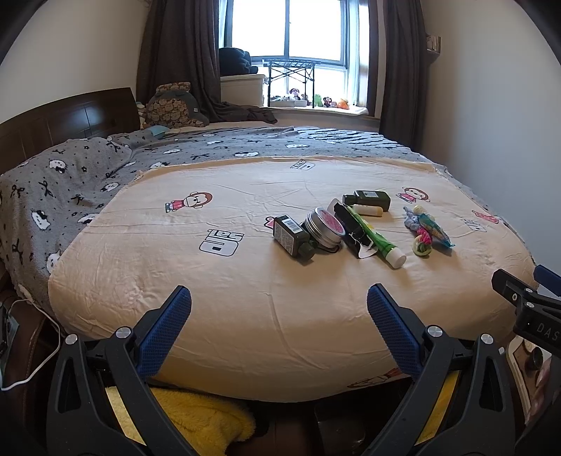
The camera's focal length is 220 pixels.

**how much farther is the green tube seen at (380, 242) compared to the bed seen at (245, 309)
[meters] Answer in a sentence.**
The green tube seen at (380, 242) is 0.066 m farther back.

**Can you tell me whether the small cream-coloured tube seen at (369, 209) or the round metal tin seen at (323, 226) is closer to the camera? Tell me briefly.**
The round metal tin, it seems.

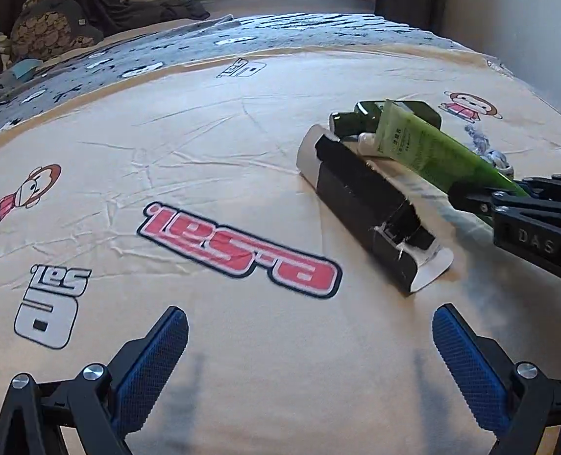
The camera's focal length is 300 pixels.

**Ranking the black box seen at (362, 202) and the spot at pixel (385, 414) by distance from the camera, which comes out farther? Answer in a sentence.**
That's the black box seen at (362, 202).

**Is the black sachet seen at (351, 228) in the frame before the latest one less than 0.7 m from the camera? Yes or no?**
Yes

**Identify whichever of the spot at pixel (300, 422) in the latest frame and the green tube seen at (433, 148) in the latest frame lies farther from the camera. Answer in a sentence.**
That would be the green tube seen at (433, 148) in the latest frame.

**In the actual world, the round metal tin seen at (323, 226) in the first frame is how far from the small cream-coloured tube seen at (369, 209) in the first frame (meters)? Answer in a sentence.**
I'd say 0.157 m.

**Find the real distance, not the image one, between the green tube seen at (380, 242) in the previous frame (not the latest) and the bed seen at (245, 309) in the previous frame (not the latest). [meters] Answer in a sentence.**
My estimate is 0.224 m.

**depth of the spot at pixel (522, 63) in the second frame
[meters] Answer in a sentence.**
The depth is 0.943 m.

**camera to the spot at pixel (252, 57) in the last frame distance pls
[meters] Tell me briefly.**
Looks like 0.466 m.

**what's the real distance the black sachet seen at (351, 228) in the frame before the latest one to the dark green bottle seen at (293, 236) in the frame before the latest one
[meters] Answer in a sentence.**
It comes to 0.105 m.

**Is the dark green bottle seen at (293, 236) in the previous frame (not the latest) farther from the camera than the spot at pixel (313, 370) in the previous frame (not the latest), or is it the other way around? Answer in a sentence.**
The dark green bottle seen at (293, 236) in the previous frame (not the latest) is the farther one.

